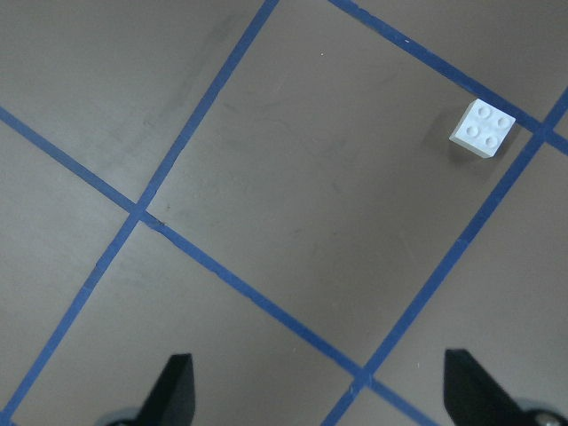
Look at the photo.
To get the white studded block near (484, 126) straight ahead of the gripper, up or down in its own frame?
Shift up.

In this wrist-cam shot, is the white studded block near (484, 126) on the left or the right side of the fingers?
I'm going with right.

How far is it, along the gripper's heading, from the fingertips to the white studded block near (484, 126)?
Around 15.7 cm to go.

